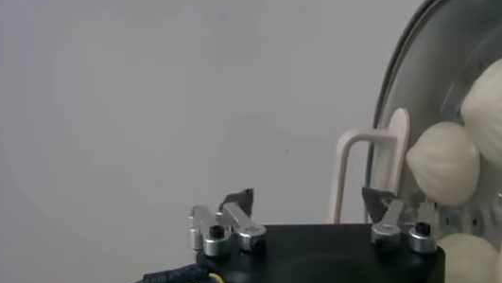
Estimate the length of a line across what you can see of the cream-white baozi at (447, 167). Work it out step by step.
Physical size ≈ 7.0 cm
Endpoints: (426, 130), (466, 200)
Apparent size = √((466 - 426)² + (200 - 130)²) = 81 px
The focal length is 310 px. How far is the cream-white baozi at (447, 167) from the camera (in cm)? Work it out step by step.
Distance = focal length × physical size / apparent size = 310 × 7.0 / 81 = 26.8 cm
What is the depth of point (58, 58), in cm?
54.7
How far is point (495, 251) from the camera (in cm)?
23.5
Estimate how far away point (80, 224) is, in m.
0.60
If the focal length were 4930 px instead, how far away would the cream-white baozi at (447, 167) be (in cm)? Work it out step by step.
Distance = focal length × physical size / apparent size = 4930 × 7.0 / 81 = 426.0 cm
